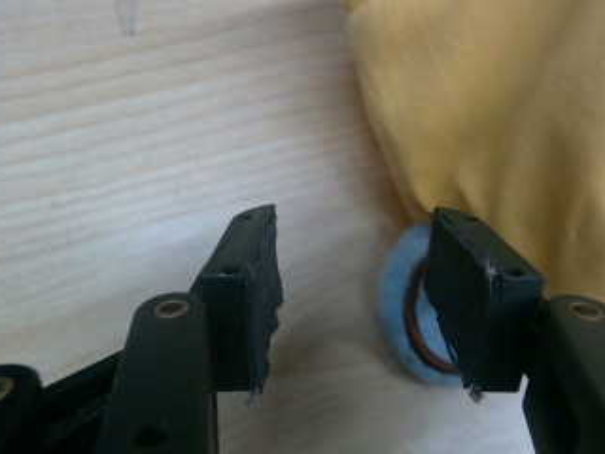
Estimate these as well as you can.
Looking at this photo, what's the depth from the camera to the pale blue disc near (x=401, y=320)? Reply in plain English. The estimated depth of the pale blue disc near (x=401, y=320) from the camera is 0.134m.
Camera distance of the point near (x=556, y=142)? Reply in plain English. The point near (x=556, y=142) has a depth from the camera of 0.111m.
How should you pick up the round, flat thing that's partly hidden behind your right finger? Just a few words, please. Grip it gently by its edges
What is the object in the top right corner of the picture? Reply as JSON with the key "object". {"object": "yellow cloth"}
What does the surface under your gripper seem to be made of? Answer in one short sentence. It looks like light-coloured wood with a visible grain.
